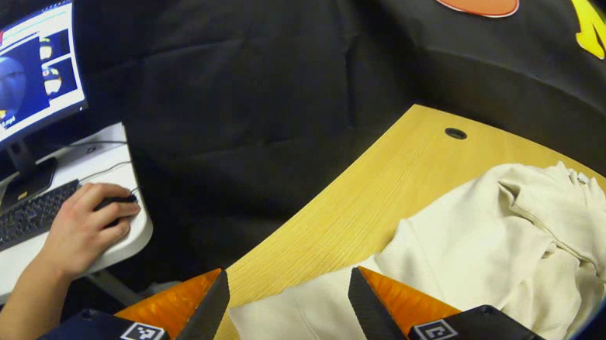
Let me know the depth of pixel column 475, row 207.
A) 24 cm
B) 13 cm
A
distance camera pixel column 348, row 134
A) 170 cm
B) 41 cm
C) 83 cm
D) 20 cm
C
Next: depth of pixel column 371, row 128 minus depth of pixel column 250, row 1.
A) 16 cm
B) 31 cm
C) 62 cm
B
